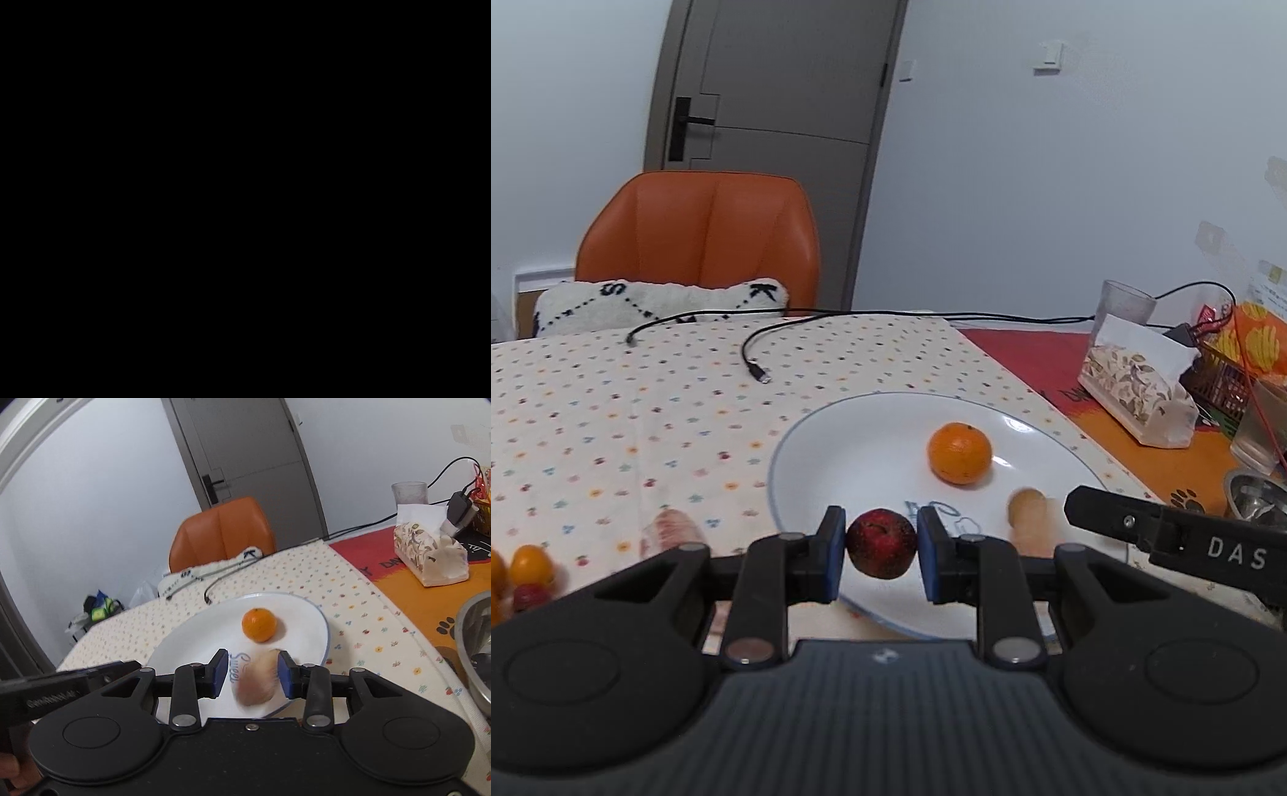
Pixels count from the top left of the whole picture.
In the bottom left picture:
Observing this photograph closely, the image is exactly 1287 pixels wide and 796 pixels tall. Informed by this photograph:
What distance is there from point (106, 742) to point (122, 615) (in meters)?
0.63

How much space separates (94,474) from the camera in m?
1.33

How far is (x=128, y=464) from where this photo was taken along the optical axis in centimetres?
136.1

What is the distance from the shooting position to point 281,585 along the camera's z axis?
1.324 feet

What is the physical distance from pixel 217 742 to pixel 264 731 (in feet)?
0.04

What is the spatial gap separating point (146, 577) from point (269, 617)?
178.3cm

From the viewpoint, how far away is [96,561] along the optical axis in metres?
1.66

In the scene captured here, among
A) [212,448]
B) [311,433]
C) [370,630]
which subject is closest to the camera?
[370,630]

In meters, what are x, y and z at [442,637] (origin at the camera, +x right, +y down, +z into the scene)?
(0.200, 0.039, 0.178)

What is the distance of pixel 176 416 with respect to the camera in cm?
123.8

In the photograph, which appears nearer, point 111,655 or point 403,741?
point 403,741

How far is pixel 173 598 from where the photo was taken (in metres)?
0.54

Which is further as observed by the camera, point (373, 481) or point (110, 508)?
point (110, 508)

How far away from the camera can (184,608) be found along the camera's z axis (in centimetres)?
45.6

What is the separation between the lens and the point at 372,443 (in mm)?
712

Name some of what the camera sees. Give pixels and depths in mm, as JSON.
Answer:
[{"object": "plate", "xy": [196, 640], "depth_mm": 296}]

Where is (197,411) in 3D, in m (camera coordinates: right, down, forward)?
(-0.410, -1.421, 1.240)

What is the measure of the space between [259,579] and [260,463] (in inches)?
55.78
